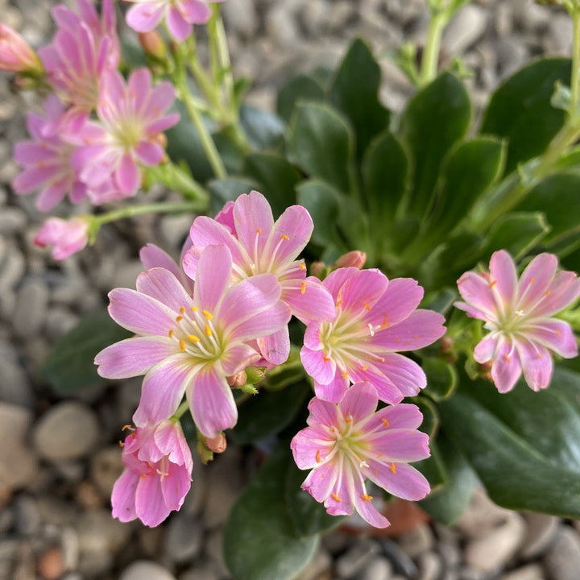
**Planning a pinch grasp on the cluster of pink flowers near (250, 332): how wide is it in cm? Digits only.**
5.5

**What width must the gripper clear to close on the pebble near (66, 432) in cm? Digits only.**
1.5

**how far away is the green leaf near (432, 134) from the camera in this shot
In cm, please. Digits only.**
22.6

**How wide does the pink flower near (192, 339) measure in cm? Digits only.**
3.0

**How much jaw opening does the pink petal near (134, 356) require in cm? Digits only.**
0.6

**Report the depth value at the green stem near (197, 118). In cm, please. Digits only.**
20.8

